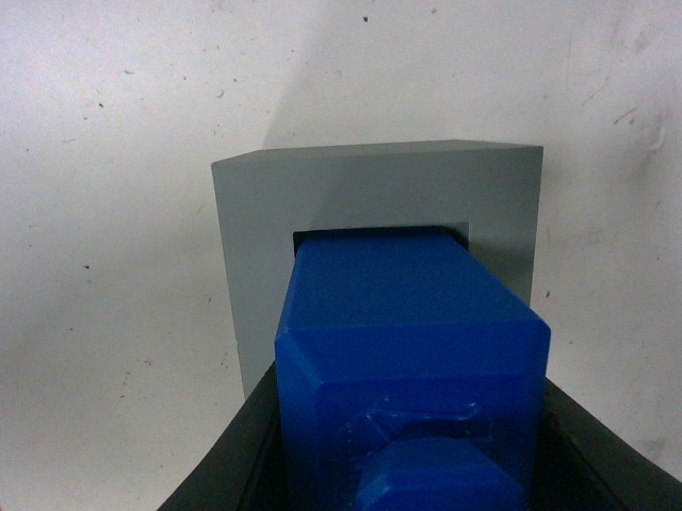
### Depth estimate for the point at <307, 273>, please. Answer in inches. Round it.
About 4 in.

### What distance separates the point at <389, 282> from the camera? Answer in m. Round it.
About 0.09 m.

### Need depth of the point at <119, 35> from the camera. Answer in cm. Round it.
About 17 cm.

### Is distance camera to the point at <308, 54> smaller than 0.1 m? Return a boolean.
False

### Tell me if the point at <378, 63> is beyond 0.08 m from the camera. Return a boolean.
True

